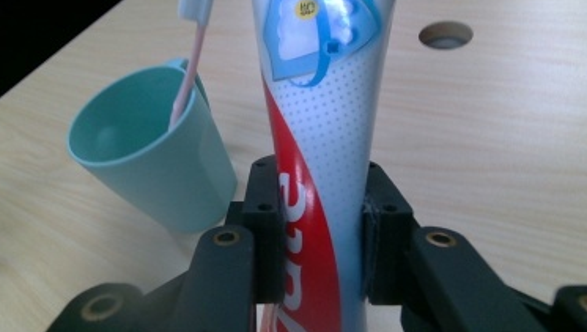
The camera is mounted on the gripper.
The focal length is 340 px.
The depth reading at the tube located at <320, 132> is 7.8 cm.
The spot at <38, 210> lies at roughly 31.7 cm from the camera.
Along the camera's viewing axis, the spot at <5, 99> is 47.0 cm out.
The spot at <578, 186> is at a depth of 22.4 cm.
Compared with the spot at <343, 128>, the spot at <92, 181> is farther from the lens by 24.7 cm.
